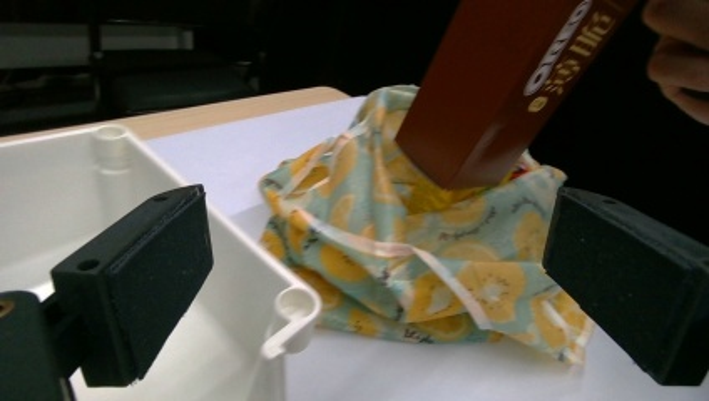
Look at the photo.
Question: Could you estimate how much farther point x=422, y=223 is from the camera than the white bin @ x=293, y=304? Tell me briefly.
Answer: 8cm behind.

Question: Could you estimate how much farther point x=134, y=52 is from the camera than point x=571, y=336? Tell me briefly.
Answer: 86cm behind.

Question: Could you estimate how much farther point x=569, y=346 is from the camera than point x=489, y=308? Tell me briefly.
Answer: 3cm behind.

Question: Could you estimate how much farther point x=280, y=96 is from the camera than point x=442, y=136? Tell me briefly.
Answer: 37cm behind.

